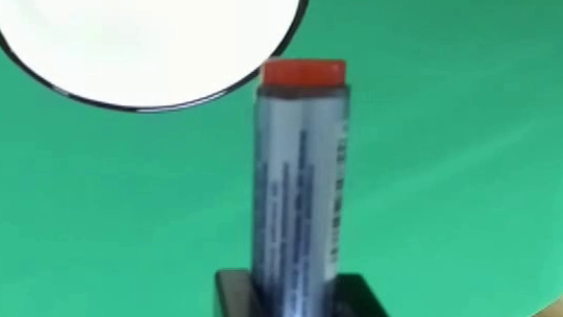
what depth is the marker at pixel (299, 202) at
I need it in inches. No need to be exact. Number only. 6
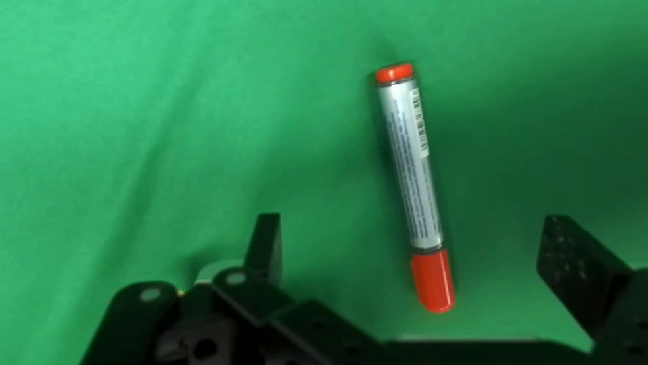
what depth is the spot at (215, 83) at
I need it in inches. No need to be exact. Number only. 9
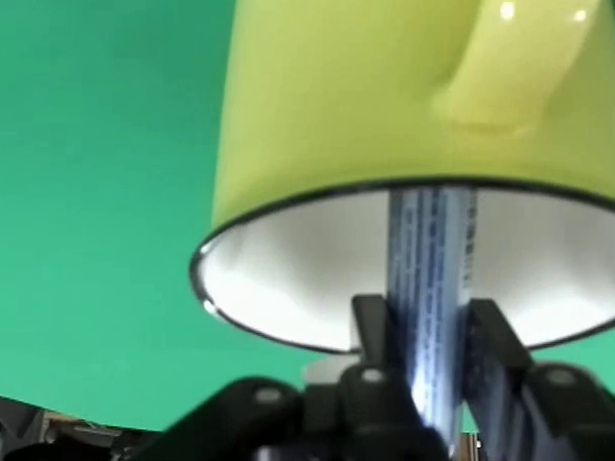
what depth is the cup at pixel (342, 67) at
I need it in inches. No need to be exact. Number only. 5
